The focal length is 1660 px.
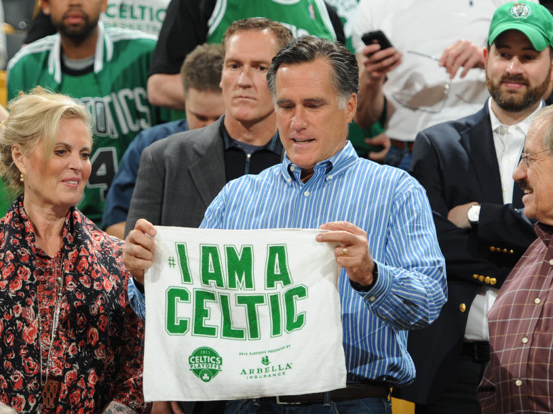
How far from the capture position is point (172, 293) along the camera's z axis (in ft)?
17.8

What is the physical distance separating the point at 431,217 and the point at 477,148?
223 centimetres

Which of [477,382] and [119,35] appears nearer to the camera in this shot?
[477,382]

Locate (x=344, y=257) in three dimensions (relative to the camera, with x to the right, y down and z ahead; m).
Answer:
(0.20, 0.15, 4.94)

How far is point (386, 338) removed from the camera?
17.6 feet

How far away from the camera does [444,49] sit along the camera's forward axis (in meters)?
9.25

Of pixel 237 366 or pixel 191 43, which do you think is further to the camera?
pixel 191 43

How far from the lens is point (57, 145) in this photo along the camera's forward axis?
20.9 feet

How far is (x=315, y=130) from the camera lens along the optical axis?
5.74m

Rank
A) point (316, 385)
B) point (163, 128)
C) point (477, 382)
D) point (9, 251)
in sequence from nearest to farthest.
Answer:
point (316, 385) → point (9, 251) → point (477, 382) → point (163, 128)

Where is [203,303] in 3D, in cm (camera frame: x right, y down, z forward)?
(-24, 32, 540)

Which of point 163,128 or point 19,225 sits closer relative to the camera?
point 19,225

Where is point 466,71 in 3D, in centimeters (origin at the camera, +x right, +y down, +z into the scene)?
(98, -70, 856)

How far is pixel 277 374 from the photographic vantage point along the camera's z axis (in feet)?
17.0

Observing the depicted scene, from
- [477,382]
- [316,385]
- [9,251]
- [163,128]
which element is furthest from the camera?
[163,128]

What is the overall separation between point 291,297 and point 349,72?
97cm

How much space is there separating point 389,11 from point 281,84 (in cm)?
389

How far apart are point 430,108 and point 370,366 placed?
4117mm

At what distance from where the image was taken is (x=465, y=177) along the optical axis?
25.0 feet

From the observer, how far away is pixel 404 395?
709 cm

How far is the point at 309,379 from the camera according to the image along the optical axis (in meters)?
5.14

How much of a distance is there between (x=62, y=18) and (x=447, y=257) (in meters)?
3.83

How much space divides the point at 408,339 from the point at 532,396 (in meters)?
1.59
